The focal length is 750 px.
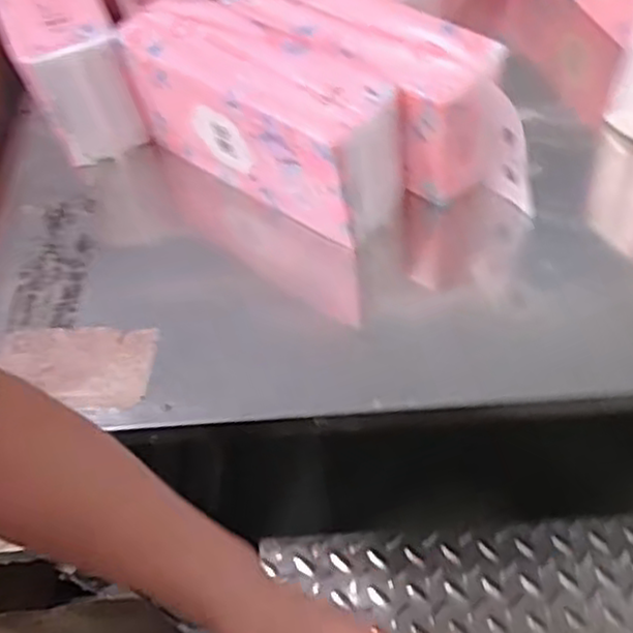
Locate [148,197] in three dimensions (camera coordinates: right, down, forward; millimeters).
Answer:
(-167, -120, 759)

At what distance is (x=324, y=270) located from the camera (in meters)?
0.693

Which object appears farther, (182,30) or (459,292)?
(459,292)

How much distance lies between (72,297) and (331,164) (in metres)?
0.252

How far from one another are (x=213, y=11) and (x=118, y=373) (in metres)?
0.321

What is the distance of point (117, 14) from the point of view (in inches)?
26.71

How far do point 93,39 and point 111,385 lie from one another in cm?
29.1

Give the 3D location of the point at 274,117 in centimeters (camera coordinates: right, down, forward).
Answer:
(-3.2, -15.3, 57.2)

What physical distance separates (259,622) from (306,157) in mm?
341

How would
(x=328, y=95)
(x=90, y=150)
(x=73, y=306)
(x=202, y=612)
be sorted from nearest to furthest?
1. (x=202, y=612)
2. (x=328, y=95)
3. (x=73, y=306)
4. (x=90, y=150)

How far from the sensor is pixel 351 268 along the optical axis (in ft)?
2.207

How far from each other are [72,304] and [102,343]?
0.171ft

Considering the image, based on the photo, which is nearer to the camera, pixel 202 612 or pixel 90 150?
pixel 202 612

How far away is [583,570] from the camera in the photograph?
810 mm

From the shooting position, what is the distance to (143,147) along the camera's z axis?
2.421 ft

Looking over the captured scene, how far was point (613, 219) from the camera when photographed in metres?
0.779

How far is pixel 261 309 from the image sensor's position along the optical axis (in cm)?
74.0

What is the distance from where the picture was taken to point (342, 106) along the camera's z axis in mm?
580

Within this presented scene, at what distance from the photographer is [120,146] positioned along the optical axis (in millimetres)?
730

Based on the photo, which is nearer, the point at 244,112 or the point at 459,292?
the point at 244,112

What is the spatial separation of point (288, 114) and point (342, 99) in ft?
0.154

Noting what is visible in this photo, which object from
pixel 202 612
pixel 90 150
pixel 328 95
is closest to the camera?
pixel 202 612

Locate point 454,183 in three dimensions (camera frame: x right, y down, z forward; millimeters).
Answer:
(128, -123, 678)
